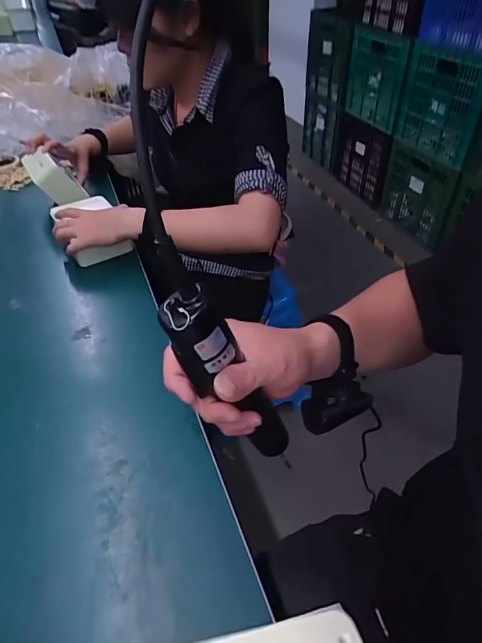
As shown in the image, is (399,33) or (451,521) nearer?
(451,521)

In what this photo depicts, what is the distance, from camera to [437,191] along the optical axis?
1.74 m

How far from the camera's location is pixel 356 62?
1883mm

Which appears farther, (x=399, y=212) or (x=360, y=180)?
(x=360, y=180)

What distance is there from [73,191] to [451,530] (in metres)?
0.79

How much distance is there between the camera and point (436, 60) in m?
1.45

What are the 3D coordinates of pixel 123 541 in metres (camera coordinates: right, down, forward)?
(-0.111, 0.207, 0.378)

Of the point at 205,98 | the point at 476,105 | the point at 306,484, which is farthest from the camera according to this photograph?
the point at 476,105

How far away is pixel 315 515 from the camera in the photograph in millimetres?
1036

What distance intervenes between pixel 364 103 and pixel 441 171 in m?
0.56

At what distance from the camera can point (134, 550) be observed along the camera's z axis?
1.221 feet

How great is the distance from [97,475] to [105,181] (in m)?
0.75

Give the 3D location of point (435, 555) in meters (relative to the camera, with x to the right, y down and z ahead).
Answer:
(0.187, 0.225, 0.385)

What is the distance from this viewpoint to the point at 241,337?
312 mm

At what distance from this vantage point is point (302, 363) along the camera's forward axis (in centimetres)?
31.0

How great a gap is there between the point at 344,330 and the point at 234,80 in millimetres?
539

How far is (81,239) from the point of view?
656 millimetres

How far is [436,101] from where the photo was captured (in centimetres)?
155.5

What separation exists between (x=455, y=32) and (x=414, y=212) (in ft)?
2.29

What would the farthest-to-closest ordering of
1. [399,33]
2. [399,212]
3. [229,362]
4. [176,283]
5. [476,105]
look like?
[399,212], [399,33], [476,105], [176,283], [229,362]

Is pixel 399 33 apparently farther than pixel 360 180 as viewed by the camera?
No

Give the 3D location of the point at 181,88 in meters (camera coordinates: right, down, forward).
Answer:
(-0.114, -0.448, 0.772)

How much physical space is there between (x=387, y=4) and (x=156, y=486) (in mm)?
2029
